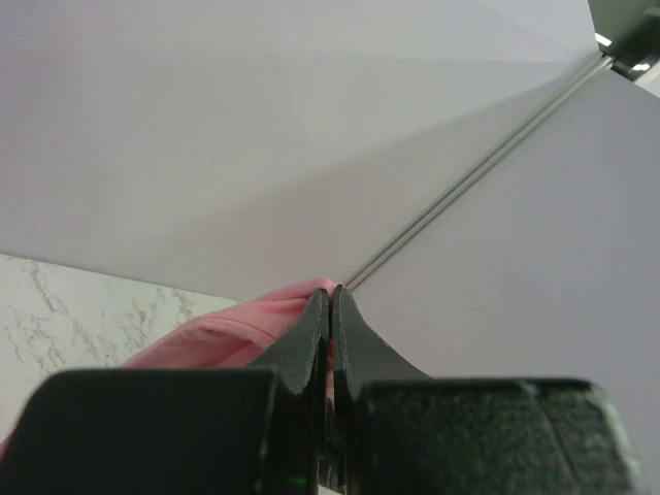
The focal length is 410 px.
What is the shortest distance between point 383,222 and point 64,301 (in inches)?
25.80

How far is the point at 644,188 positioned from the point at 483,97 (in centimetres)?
34.0

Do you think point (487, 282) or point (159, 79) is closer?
point (159, 79)

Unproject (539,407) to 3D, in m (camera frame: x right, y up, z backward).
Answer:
(0.016, -0.013, -0.032)

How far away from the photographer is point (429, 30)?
634 millimetres

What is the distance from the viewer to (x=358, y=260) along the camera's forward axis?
3.446 ft

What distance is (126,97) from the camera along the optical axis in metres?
0.533

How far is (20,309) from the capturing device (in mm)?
591

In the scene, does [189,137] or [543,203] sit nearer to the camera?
[189,137]

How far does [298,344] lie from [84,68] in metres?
0.555

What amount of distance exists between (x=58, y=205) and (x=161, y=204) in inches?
5.80

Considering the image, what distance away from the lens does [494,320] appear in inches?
33.38

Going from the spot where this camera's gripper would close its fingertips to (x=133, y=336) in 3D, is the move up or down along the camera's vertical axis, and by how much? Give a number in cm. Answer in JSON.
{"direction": "down", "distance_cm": 13.4}

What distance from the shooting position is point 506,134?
0.904 meters

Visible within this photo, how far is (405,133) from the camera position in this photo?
78.2 centimetres

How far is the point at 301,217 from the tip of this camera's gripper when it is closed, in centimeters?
70.2

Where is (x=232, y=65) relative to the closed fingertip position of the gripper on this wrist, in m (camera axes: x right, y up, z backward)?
(-0.142, 0.274, -0.408)

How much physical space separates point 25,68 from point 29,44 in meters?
0.030

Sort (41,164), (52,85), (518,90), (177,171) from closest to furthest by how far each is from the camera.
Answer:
1. (52,85)
2. (41,164)
3. (177,171)
4. (518,90)

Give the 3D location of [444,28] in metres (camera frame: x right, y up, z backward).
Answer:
(0.175, 0.354, -0.641)

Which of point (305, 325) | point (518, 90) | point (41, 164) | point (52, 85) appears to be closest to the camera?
point (305, 325)

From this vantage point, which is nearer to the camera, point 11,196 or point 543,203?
point 11,196

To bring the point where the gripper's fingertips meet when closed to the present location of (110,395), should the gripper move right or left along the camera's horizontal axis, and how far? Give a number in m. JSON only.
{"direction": "left", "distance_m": 0.017}

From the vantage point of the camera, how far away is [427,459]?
0.096 ft

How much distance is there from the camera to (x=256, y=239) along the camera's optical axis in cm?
84.1

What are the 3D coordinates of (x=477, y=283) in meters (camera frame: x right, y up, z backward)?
(0.314, -0.075, -0.891)

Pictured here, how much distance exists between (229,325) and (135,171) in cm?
56.4
